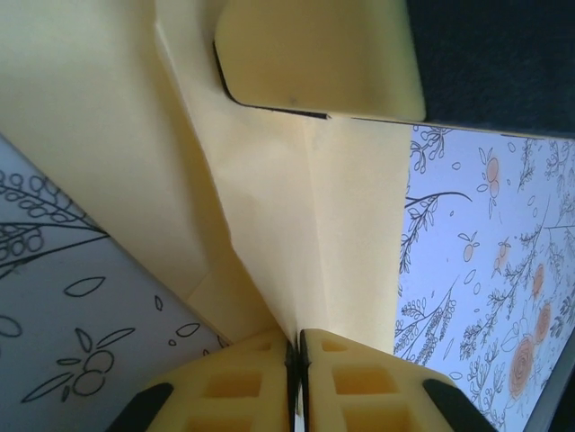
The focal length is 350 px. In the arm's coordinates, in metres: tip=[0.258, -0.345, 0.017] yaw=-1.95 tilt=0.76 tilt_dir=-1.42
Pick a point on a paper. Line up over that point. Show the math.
Paper: pixel (269, 207)
Where the gripper would land: (289, 340)
Offset right in the image ≈ -0.008 m
Offset up in the image ≈ 0.037 m
Image right, in the arm's axes = (cos(yaw), sin(yaw)) = (cos(-1.95), sin(-1.95)) = (-0.370, -0.929)
Image up, in the arm's axes = (-sin(yaw), cos(yaw)) = (0.929, -0.370)
Move = offset right × image right + offset up × image up = -0.008 × (-0.370, -0.929) + 0.037 × (0.929, -0.370) = (0.037, -0.006) m
New position = tip + move = (0.258, -0.345) + (0.037, -0.006) = (0.295, -0.351) m
Length of the move = √(0.037² + (-0.006)²) = 0.037 m
Lined up already (within 0.02 m)? 0.037 ≥ 0.02, so no
